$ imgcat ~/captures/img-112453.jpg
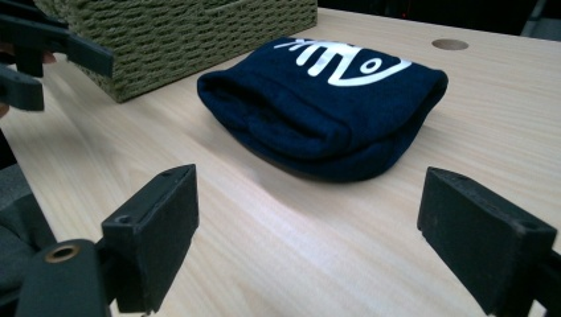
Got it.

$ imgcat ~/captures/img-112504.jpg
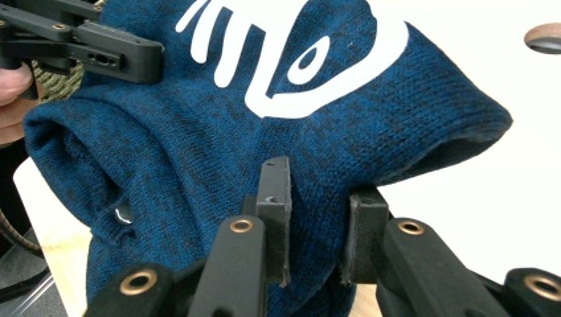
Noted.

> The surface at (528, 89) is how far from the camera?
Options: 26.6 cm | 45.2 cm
26.6 cm
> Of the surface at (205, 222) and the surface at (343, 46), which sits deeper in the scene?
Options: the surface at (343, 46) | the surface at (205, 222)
the surface at (205, 222)
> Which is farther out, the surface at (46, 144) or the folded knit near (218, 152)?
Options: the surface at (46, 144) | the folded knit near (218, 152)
the surface at (46, 144)
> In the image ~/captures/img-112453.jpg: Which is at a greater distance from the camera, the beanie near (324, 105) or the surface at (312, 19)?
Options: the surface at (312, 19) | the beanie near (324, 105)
the surface at (312, 19)
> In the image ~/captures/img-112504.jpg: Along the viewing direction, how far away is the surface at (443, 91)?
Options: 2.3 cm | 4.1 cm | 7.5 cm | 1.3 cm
7.5 cm
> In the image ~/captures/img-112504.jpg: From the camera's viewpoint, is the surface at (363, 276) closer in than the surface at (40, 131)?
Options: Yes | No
Yes
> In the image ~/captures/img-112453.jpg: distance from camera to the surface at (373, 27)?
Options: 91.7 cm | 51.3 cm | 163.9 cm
51.3 cm
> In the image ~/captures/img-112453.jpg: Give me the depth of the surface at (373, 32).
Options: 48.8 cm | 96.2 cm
48.8 cm
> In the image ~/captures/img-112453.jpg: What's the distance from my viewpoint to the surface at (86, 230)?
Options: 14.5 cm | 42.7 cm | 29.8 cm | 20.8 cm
20.8 cm
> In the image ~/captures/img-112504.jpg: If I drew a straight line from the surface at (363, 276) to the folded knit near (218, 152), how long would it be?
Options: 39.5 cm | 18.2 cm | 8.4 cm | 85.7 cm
8.4 cm
